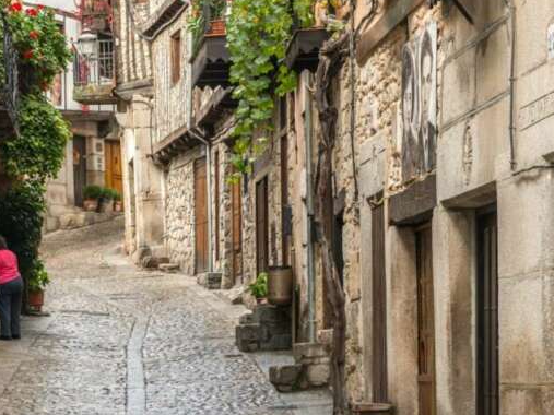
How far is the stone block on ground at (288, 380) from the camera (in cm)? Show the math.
Edge pixels: (268, 377), (304, 377)
Actual span ≈ 35.4 cm
Span in the image = 304 - 268 = 36 px
Focal length ≈ 1800 px
Depth = focal length × actual span / span in the image = 1800 × 35.4 / 36 = 1770.0 cm
